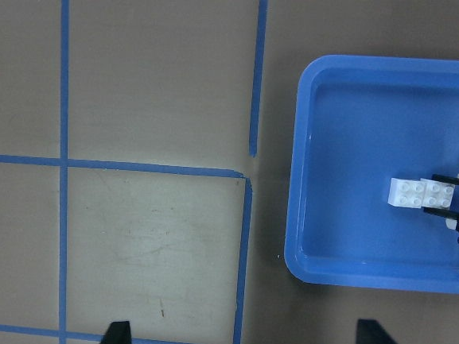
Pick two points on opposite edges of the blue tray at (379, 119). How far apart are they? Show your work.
Real size ~ 26.5 cm
Edge pixels: (376, 287), (388, 58)
Apparent size = sqrt((388 - 376)**2 + (287 - 58)**2) = 229 px
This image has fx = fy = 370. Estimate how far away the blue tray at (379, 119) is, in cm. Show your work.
Depth = focal length * real size / apparent size = 370 * 26.5 / 229 = 42.8 cm
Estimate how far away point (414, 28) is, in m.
0.428
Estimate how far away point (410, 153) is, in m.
0.447
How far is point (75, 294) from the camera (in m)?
0.502
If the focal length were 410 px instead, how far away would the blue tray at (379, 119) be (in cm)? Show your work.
Depth = focal length * real size / apparent size = 410 * 26.5 / 229 = 47.4 cm
